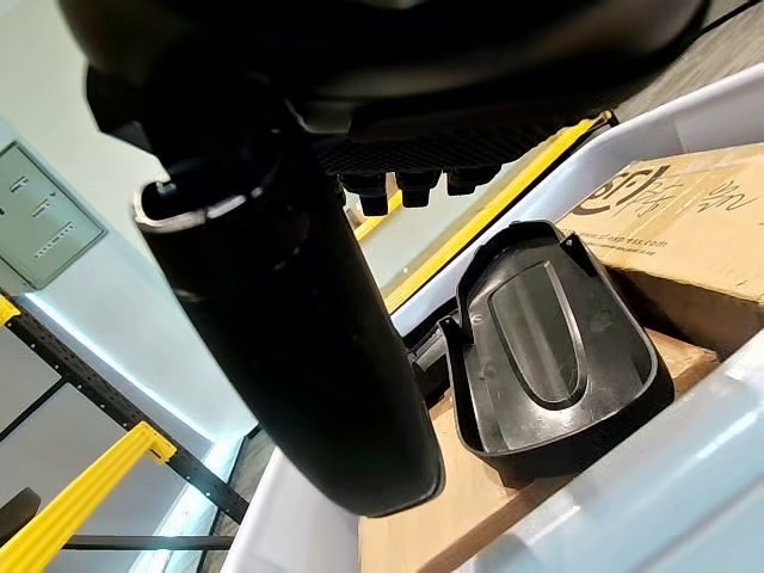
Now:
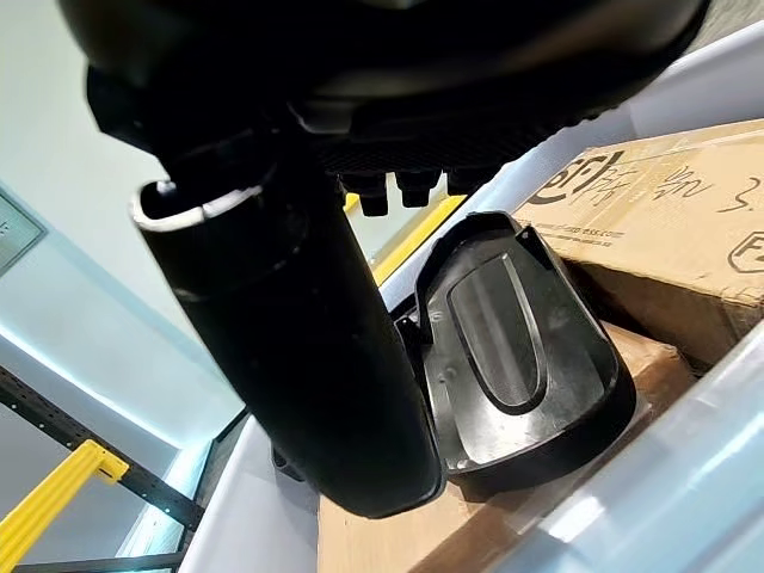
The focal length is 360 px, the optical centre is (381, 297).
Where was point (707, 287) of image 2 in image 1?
[746, 292]
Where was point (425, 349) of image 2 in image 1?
[466, 348]
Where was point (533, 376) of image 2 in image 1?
[573, 376]
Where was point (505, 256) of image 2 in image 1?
[547, 263]
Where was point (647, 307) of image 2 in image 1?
[689, 313]
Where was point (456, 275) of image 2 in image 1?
[498, 280]
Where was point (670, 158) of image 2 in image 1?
[716, 172]
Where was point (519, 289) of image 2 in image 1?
[561, 294]
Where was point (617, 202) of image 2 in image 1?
[662, 213]
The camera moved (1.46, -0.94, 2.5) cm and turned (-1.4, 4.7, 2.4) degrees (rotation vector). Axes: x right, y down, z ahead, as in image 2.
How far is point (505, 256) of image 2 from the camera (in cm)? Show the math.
Same point in image 1: (547, 263)
Lens distortion: small
Without the rotation = (547, 263) rotated by (1.4, -4.7, -2.4) degrees = (511, 249)
Shift in y = 249 - 256 = -7 px, too small to triangulate
Depth ~ 34.5 cm
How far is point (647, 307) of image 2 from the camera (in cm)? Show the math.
Same point in image 1: (689, 313)
Lens distortion: small
Without the rotation = (689, 313) rotated by (1.4, -4.7, -2.4) degrees = (641, 292)
Shift in y = 292 - 307 = -15 px
Pixels from centre = 292 - 297 = -5 px
Depth = (focal length * move down - pixels from centre * move ahead) / shift = (360 * (-0.94) - (-5) * 2.5) / (-15) = (-338.4 - (-12.5)) / (-15) = -325.9 / (-15) = 21.7 cm
